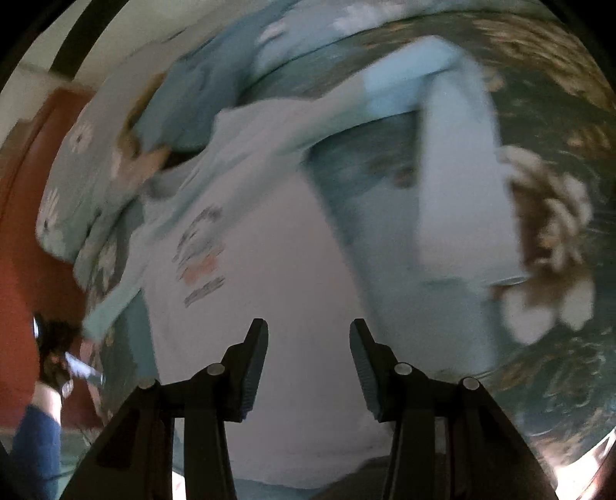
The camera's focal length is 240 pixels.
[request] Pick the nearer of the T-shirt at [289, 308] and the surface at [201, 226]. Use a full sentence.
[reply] Looking at the T-shirt at [289, 308] and the surface at [201, 226], the camera sits closer to the T-shirt at [289, 308].
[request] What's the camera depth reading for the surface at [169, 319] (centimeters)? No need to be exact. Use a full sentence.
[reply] Looking through the camera, the surface at [169, 319] is about 29 centimeters away.
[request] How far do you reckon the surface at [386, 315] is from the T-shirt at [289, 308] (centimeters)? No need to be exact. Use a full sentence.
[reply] The surface at [386, 315] and the T-shirt at [289, 308] sit about 8 centimeters from each other.
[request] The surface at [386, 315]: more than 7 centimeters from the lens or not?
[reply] yep
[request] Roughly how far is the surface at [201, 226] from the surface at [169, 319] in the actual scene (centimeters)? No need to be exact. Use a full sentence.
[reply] The vector from the surface at [201, 226] to the surface at [169, 319] has a length of 14 centimeters.
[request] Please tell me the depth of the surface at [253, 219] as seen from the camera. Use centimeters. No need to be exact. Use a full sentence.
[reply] The distance from the camera to the surface at [253, 219] is 24 centimeters.
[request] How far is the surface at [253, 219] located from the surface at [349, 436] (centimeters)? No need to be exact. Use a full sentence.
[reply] The distance separating the surface at [253, 219] and the surface at [349, 436] is roughly 23 centimeters.
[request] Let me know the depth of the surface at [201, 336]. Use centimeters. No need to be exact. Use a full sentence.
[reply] The distance from the camera to the surface at [201, 336] is 26 centimeters.
